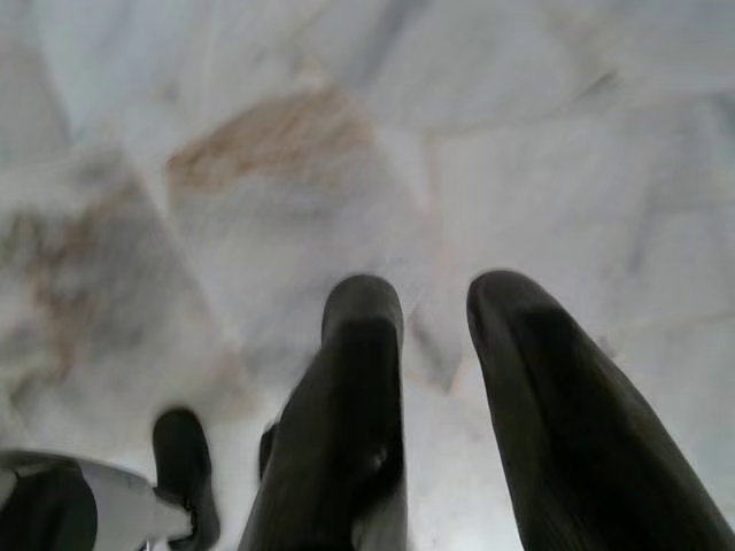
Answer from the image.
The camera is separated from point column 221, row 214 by 65.7 cm.
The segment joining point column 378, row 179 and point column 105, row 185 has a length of 39.2 cm.
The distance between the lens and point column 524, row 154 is 66.6 cm.
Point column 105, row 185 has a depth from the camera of 66.0 cm.
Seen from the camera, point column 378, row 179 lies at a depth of 65.9 cm.
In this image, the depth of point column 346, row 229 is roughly 65.6 cm.
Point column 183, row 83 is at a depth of 66.6 cm.
